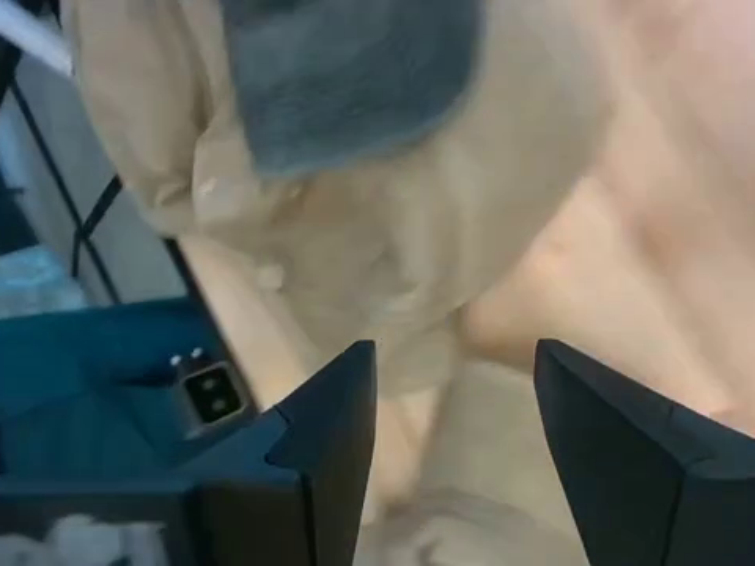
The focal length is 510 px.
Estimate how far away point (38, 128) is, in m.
2.093
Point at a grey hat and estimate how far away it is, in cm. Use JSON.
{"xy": [354, 68], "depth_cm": 22.0}
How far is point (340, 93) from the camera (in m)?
0.222
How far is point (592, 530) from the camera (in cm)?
8.2
